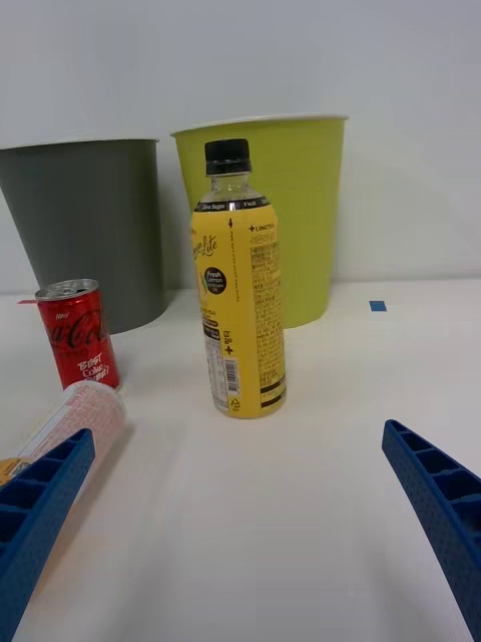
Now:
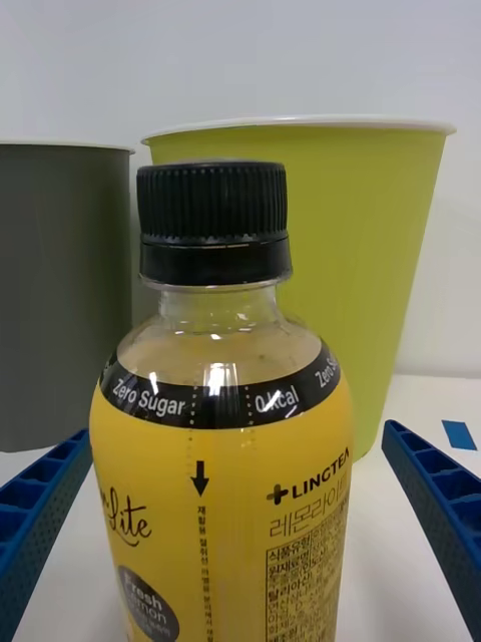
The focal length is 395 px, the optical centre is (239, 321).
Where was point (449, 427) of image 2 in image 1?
[372, 303]
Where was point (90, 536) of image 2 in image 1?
[160, 360]
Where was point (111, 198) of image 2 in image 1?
[148, 170]
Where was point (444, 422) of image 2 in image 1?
[370, 302]
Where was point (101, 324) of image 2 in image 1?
[146, 252]
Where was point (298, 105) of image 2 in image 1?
[260, 103]
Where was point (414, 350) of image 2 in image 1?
[354, 265]
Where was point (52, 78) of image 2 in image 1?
[94, 94]
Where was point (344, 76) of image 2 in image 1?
[288, 82]
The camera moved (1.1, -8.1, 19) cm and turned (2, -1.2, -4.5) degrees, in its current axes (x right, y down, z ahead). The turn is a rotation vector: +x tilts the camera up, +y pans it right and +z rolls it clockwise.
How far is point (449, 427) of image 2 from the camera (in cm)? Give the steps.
Same point in image 1: (372, 303)
Lens distortion: small
With the camera's turn undone = (372, 303) rotated by (-2, 1.2, 4.5) degrees = (382, 328)
Disparity in y = 328 − 427 = -99 px
Pixels from centre = 328 − 321 = 7 px
Depth = (focal length × move down − pixels from centre × move ahead) ÷ disparity = (395 × (-8.1) − 7 × 19) ÷ (-99) = (-3199.5 − 133) ÷ (-99) = -3332.5 ÷ (-99) = 33.7 cm
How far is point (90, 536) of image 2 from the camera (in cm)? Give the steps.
Same point in image 1: (160, 360)
Lens distortion: small
With the camera's turn undone = (160, 360) rotated by (-2, 1.2, 4.5) degrees = (165, 368)
Disparity in y = 368 − 536 = -168 px
Pixels from centre = 368 − 321 = 47 px
Depth = (focal length × move down − pixels from centre × move ahead) ÷ disparity = (395 × (-8.1) − 47 × 19) ÷ (-168) = (-3199.5 − 893) ÷ (-168) = -4092.5 ÷ (-168) = 24.4 cm
